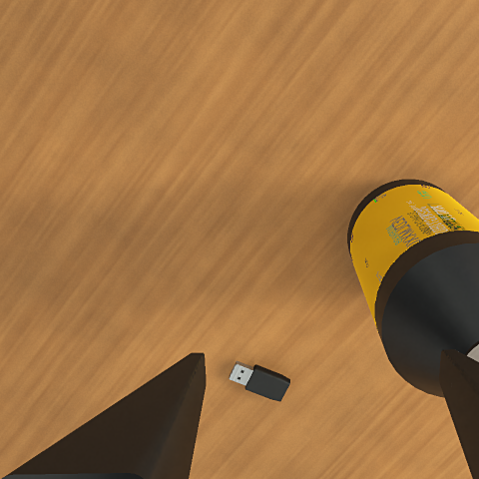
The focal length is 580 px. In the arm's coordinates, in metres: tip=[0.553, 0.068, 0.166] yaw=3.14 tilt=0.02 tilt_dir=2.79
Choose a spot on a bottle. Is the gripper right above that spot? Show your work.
Bottle: at (448, 288)
Where the gripper would land: (300, 219)
Error right in the image ≈ 0.049 m
Error up in the image ≈ 0.011 m (measured parallel to the ground, though from here the point appears below the landing spot)
Image right, in the arm's axes = (cos(yaw), sin(yaw)) = (cos(3.14), sin(3.14)) = (-1.000, 0.002)
Image up, in the arm's axes = (-sin(yaw), cos(yaw)) = (-0.002, -1.000)
Move = error right × image right + error up × image up = 0.049 × (-1.000, 0.002) + 0.011 × (-0.002, -1.000) = (-0.049, -0.011) m
New position = tip + move = (0.553, 0.068) + (-0.049, -0.011) = (0.504, 0.057) m
Distance to move = √((-0.049)² + (-0.011)²) = 0.050 m
Lined up (within 0.02 m)? 0.050 ≥ 0.02, so no
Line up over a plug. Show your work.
Plug: at (260, 380)
Where the gripper would land: (300, 219)
Error right in the image ≈ -0.026 m
Error up in the image ≈ -0.102 m
Image right, in the arm's axes = (cos(yaw), sin(yaw)) = (cos(3.14), sin(3.14)) = (-1.000, 0.002)
Image up, in the arm's axes = (-sin(yaw), cos(yaw)) = (-0.002, -1.000)
Move = error right × image right + error up × image up = -0.026 × (-1.000, 0.002) + (-0.102) × (-0.002, -1.000) = (0.026, 0.102) m
New position = tip + move = (0.553, 0.068) + (0.026, 0.102) = (0.579, 0.170) m
Distance to move = √(0.026² + 0.102²) = 0.105 m
Lined up before moving (within 0.02 m)? 0.105 ≥ 0.02, so no
